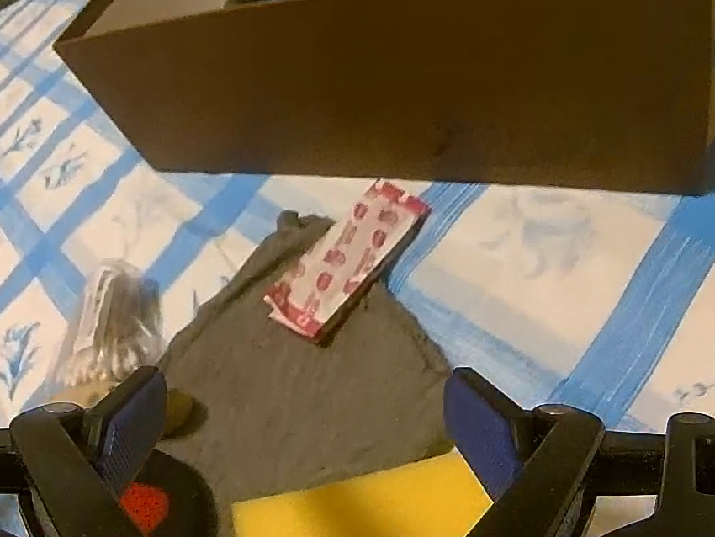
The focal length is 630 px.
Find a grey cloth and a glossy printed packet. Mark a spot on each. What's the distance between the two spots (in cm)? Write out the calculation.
Grey cloth: pixel (308, 387), depth ≈ 26.8 cm
Glossy printed packet: pixel (350, 265), depth ≈ 28.8 cm
Offset in the image plane ≈ 5.6 cm
Depth offset = 28.8 - 26.8 = 2.0 cm
Straight-line distance = √(offset in the image plane² + depth offset²) = √(5.6² + 2.0²) = 5.9 cm
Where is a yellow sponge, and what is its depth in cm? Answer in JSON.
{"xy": [341, 518], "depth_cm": 19.4}
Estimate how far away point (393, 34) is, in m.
0.246
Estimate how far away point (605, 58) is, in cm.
21.2
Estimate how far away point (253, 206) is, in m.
0.366
